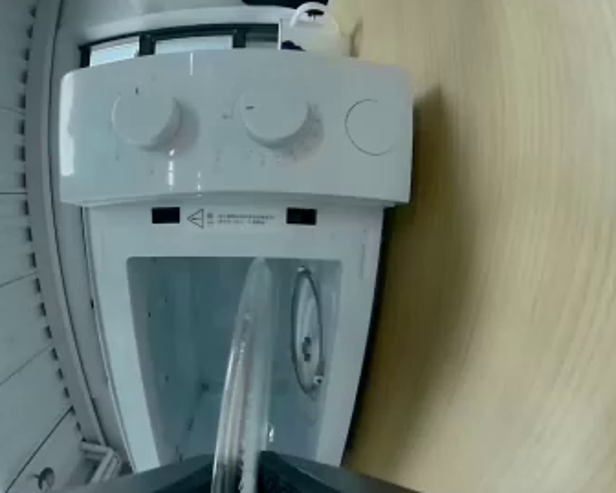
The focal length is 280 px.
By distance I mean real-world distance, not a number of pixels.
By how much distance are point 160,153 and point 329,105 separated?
10.7 centimetres

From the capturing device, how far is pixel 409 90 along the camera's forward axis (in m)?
0.186

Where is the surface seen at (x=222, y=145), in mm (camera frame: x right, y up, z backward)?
(-50, 64, -168)

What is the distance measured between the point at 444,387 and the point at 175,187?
0.706 ft

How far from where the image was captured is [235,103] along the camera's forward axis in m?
0.167

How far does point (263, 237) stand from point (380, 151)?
0.099 m

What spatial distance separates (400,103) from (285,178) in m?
0.093

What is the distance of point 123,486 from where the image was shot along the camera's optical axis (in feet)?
0.160

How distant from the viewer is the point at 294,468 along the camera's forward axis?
7.5 centimetres

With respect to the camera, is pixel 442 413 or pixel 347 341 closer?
pixel 442 413

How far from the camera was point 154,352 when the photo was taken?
22.9cm

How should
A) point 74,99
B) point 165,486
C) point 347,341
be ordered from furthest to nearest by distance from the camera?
point 347,341 > point 74,99 > point 165,486

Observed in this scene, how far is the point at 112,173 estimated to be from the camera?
0.158m

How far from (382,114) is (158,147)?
0.140 metres

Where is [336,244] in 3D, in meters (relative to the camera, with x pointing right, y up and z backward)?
(0.022, 0.002, -0.217)

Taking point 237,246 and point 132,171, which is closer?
point 132,171

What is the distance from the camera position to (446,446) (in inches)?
5.63

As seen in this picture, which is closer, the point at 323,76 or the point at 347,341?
the point at 323,76

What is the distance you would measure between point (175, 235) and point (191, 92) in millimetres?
99

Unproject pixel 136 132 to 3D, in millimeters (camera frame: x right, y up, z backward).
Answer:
(-96, 73, -147)

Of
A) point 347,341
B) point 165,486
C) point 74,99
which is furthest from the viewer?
point 347,341

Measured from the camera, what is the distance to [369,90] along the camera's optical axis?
18.0cm

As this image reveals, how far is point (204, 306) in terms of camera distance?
0.453 m
